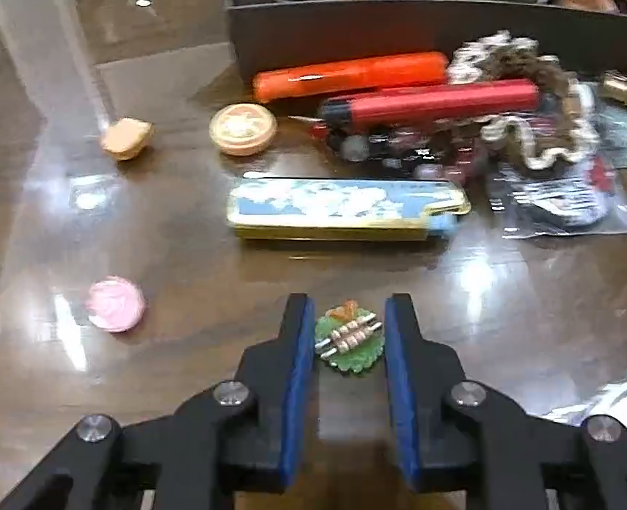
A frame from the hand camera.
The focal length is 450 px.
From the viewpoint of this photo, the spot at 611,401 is 11.1 centimeters away.
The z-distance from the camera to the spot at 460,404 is 7.8 centimeters.
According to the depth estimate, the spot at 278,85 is 17.6 centimeters from the camera.
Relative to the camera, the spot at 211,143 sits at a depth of 18.1 centimeters.
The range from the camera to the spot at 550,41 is 17.8 centimeters.
